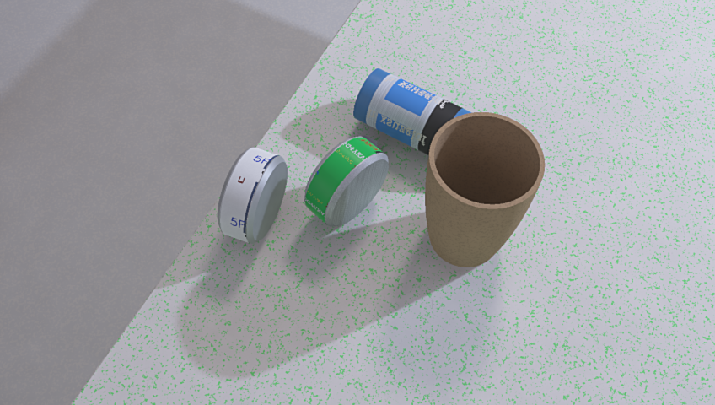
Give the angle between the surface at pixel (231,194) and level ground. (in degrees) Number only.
34
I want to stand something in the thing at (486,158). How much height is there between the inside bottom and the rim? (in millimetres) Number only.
128
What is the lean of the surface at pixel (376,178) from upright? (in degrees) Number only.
0
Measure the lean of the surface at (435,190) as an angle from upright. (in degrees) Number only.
1
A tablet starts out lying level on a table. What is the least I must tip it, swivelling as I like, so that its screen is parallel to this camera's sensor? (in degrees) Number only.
30
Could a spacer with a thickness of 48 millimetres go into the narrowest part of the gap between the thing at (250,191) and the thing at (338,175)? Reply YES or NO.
NO
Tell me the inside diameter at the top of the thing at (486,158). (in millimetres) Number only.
87
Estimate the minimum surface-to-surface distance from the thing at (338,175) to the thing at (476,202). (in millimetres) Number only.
46
